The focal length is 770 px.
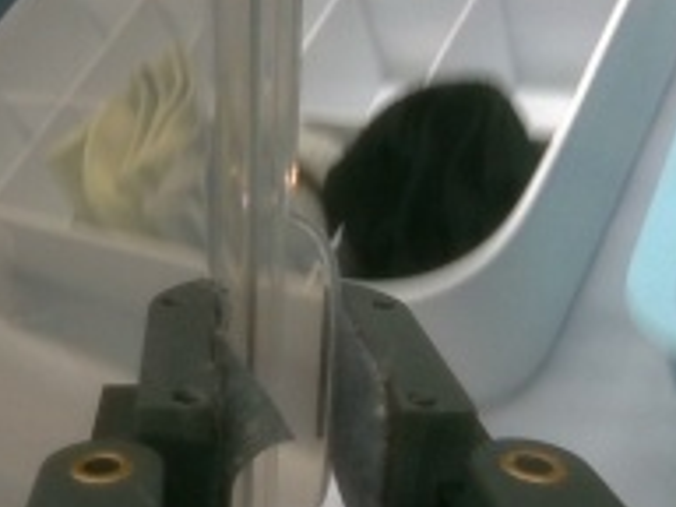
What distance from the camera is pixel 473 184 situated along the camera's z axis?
211mm

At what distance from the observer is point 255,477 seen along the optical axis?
3.41 inches

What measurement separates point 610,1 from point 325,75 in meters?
0.107

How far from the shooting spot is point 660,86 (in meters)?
0.287

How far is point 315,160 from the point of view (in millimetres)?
244

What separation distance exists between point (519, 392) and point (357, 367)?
176mm

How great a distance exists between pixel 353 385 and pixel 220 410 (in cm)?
1.8

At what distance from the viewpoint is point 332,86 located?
0.333m

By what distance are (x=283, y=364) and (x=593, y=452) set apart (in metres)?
0.167

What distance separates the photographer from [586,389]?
247mm

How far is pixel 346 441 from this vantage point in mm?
89

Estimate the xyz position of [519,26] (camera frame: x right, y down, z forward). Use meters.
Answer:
(0.066, -0.085, 0.310)

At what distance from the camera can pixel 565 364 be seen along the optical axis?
254 millimetres

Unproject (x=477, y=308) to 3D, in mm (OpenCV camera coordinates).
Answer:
(34, 14, 203)

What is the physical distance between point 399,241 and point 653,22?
0.370 ft

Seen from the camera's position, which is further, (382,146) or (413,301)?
(382,146)

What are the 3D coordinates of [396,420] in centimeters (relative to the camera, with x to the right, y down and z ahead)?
(0.5, 1.6, 7.6)

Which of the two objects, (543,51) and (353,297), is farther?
(543,51)

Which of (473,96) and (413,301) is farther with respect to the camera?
(473,96)

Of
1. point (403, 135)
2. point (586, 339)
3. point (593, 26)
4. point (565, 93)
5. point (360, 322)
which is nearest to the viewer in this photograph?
point (360, 322)

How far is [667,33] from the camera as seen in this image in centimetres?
27.6

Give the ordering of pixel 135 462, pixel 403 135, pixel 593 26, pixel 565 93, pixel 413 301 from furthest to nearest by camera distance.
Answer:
pixel 565 93 > pixel 593 26 > pixel 403 135 > pixel 413 301 > pixel 135 462

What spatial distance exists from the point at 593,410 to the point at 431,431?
182 millimetres
